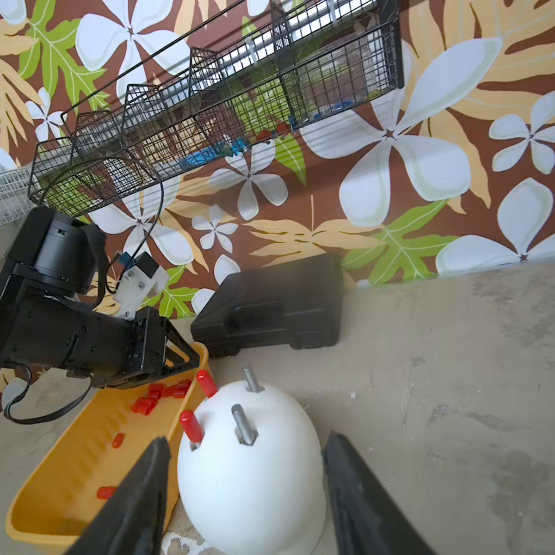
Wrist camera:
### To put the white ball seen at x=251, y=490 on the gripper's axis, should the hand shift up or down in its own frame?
The gripper should go down.

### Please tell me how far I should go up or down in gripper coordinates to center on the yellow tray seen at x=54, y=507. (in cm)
It's 27.2 centimeters down.

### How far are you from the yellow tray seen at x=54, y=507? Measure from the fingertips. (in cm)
It measures 36.8 centimeters.

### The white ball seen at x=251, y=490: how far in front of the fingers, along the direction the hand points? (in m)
0.063 meters more.

